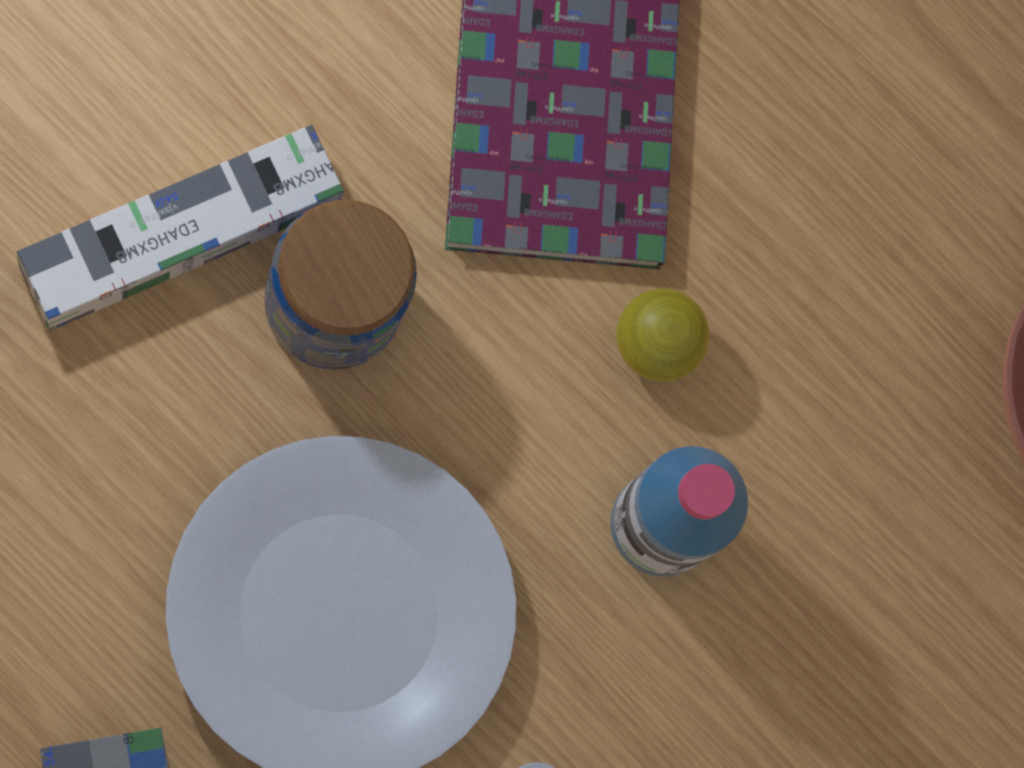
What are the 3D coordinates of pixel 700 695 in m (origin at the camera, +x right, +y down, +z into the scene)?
(0.114, 0.189, 1.850)

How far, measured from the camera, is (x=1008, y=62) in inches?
76.74

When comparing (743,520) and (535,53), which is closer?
(743,520)

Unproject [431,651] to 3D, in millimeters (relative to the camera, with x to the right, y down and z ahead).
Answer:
(-48, 160, 1829)

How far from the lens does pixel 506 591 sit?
1823 mm

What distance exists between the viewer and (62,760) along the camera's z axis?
1.720 m

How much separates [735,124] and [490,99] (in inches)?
6.25

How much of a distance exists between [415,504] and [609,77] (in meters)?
0.293

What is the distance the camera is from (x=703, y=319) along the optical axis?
184.6 cm

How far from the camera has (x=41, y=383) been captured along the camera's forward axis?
1.832 meters

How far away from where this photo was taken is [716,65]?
6.310ft

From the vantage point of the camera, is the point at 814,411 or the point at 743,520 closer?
the point at 743,520

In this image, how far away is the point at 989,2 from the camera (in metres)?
1.955

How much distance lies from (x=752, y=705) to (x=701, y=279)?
26.5 centimetres

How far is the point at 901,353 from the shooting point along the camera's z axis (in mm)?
1905

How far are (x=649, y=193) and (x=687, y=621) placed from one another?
26.4cm
